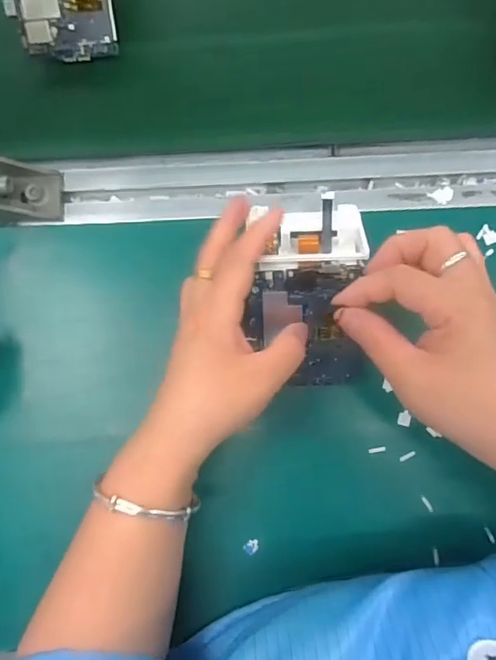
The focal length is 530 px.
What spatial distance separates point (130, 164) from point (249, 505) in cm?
29.2

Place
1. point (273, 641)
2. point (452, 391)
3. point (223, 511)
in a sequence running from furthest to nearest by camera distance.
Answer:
point (223, 511) > point (452, 391) > point (273, 641)

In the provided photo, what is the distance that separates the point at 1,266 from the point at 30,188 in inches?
2.33

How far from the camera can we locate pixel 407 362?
28.0cm

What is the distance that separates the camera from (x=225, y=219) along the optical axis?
33.9cm

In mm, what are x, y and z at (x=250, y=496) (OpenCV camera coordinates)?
(2, 148, 455)

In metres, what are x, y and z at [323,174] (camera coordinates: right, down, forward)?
(0.055, -0.112, 0.402)

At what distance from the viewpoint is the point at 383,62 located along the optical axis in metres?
0.455

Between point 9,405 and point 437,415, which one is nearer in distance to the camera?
point 437,415

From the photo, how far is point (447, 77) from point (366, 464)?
0.324m

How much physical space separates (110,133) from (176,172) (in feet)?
0.242

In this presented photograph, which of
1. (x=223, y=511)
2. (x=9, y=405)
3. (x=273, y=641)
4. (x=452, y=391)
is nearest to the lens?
(x=273, y=641)

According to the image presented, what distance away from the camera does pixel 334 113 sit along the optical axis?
1.545 ft

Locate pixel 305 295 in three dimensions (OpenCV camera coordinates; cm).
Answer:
(3.6, -2.0, 33.6)

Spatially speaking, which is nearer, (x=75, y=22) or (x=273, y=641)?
(x=273, y=641)

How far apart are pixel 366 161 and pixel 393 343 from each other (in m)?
0.168

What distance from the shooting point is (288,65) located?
0.458 m

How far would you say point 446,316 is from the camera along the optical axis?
26.6cm

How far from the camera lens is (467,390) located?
0.861ft

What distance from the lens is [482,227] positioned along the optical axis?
376mm

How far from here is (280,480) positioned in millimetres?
465

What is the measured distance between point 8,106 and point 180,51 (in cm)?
13.7

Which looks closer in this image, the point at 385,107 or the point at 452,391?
the point at 452,391
